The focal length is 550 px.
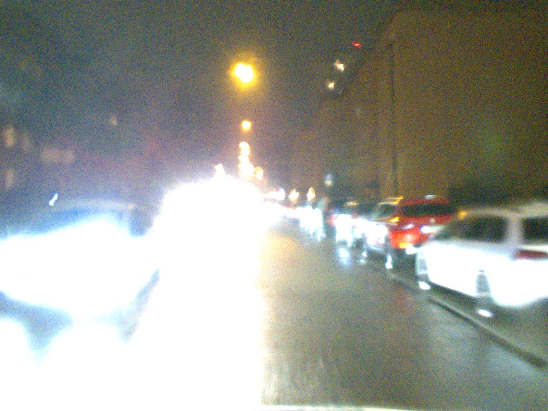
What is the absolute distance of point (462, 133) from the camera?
4183cm

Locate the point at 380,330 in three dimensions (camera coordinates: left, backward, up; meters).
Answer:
(-1.32, -6.82, -1.47)

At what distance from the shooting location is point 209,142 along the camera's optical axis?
49.9 metres

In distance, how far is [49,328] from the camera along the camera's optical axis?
23.9 ft

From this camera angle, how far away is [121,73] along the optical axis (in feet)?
83.2

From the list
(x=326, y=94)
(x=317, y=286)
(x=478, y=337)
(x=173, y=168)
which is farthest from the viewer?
(x=326, y=94)

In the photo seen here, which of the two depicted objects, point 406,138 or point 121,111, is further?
point 406,138

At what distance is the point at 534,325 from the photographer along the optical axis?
21.5ft

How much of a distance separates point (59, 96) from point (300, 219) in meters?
20.2

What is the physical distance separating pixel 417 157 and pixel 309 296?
3470cm

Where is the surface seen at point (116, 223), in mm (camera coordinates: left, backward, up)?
(2266, -8033, -252)

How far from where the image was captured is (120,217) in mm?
9295

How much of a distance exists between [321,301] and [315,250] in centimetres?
848

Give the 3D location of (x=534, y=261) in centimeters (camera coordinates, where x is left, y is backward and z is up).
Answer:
(-296, -620, -61)

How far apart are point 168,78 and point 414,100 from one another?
22.9m

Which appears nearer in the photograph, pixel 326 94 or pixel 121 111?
pixel 121 111

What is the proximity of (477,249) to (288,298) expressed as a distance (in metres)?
3.01

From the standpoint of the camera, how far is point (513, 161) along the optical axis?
41701 millimetres

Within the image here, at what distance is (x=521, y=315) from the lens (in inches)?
257

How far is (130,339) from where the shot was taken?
6.28m

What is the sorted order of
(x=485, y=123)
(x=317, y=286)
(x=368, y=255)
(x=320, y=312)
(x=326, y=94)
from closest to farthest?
(x=320, y=312), (x=317, y=286), (x=368, y=255), (x=485, y=123), (x=326, y=94)

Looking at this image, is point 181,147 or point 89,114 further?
point 181,147

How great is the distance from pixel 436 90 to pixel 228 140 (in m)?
18.5
